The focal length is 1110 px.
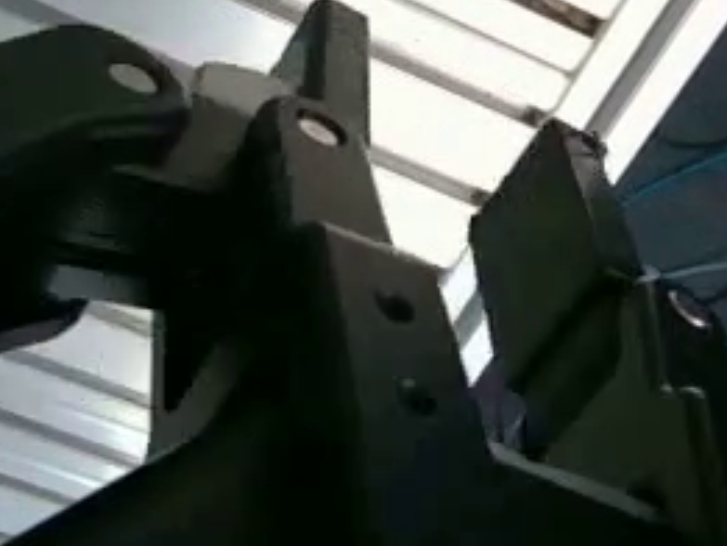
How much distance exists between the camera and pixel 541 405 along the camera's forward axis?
130 millimetres

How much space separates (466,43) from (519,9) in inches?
0.85

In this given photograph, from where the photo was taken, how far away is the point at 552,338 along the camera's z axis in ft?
0.431

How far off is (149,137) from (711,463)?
0.189ft

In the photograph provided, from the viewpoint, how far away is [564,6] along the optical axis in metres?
0.373

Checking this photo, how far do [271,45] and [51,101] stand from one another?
0.957ft

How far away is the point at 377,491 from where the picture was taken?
7.1cm

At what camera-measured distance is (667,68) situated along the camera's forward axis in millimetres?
379

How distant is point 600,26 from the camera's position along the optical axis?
375 millimetres

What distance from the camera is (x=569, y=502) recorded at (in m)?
0.090

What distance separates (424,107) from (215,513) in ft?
1.081

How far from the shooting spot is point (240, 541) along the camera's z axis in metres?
0.074

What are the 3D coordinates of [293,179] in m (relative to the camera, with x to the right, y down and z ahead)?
(-0.006, -0.009, 0.101)

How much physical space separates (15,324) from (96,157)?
18 mm

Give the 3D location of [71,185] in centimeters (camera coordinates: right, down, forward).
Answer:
(-2.7, -0.8, 10.0)

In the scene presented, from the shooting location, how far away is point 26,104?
96 millimetres

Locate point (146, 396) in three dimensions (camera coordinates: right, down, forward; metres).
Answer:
(-0.095, 0.053, 0.488)

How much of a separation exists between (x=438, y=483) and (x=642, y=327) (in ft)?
0.157
